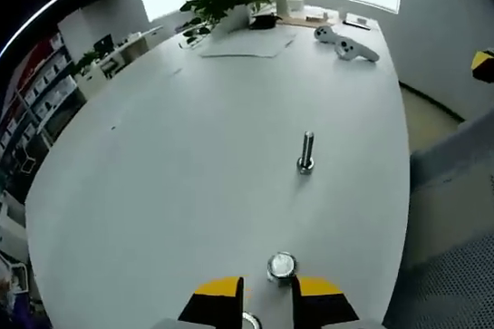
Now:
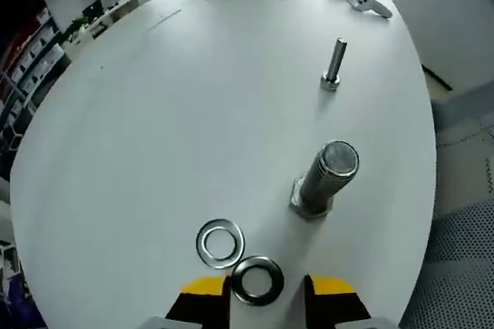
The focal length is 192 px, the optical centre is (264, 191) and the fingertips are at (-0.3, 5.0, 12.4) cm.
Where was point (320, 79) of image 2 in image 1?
[296, 163]
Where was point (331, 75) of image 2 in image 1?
[304, 162]
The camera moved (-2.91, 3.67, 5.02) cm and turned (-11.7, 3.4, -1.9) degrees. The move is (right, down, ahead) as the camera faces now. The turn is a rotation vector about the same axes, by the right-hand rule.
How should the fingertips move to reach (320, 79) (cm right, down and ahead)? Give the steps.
In image 1: (296, 163)
Lens distortion: too large to triangulate
Depth ≈ 16.6 cm
Right of the camera ≈ 5.7 cm
Down from the camera ≈ -11.5 cm
Offset = (right, down, depth) - fingertips = (5.7, -11.5, 16.6) - (-0.3, 5.0, 12.4) = (6.0, -16.5, 4.2) cm
Between the fingers? no
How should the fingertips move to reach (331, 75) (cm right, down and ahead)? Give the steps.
In image 1: (304, 162)
Lens distortion: too large to triangulate
Depth ≈ 15.3 cm
Right of the camera ≈ 6.5 cm
Down from the camera ≈ -11.3 cm
Offset = (right, down, depth) - fingertips = (6.5, -11.3, 15.3) - (-0.3, 5.0, 12.4) = (6.8, -16.3, 2.9) cm
Between the fingers? no
